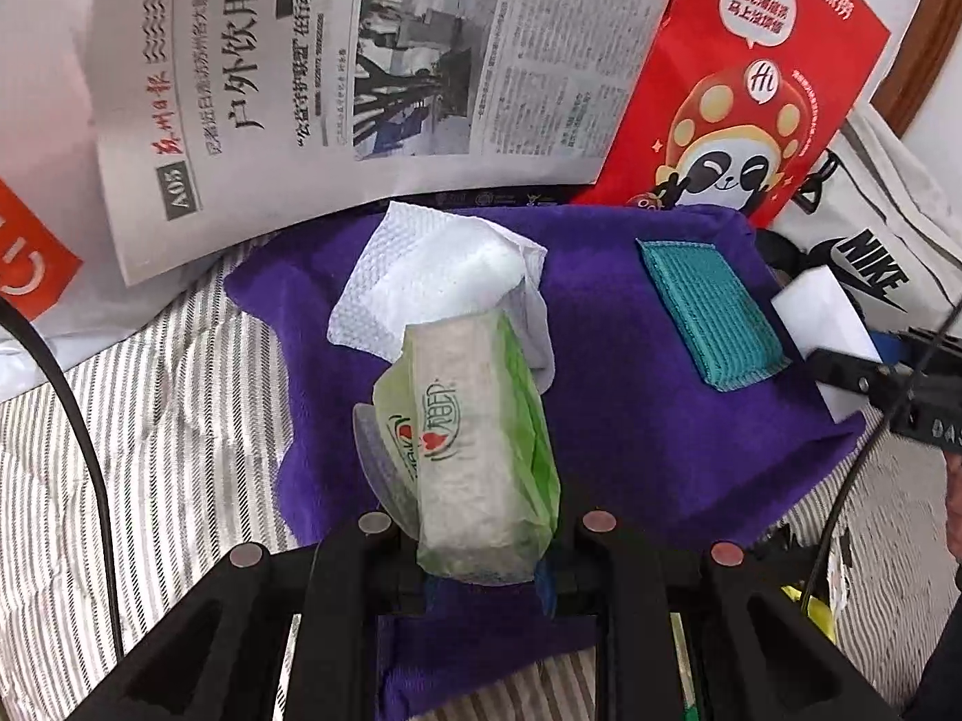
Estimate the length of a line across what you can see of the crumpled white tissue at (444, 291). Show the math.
Actual span ≈ 9.5 cm
Opposite edges: (351, 274), (544, 309)
Apparent span = √((544 − 351)² + (309 − 274)²) = 196 px
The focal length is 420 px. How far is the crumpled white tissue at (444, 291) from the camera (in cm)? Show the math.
Distance from the camera = focal length × actual span / apparent span = 420 × 9.5 / 196 = 20.4 cm
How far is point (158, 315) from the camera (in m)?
0.188
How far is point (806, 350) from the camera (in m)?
0.179
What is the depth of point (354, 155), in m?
0.179
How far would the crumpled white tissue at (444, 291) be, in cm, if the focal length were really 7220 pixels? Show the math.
Distance from the camera = focal length × actual span / apparent span = 7220 × 9.5 / 196 = 349.9 cm
